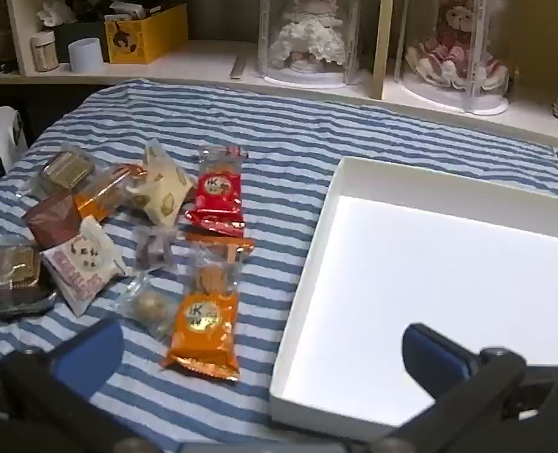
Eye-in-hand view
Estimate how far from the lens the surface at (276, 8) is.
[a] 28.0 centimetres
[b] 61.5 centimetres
[b]
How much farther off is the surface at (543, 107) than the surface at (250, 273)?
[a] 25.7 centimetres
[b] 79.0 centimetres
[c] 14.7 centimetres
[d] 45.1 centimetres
[a]
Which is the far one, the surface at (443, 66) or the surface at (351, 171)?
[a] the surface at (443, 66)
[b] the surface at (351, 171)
[a]
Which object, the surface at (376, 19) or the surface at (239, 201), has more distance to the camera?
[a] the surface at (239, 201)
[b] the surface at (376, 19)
[b]
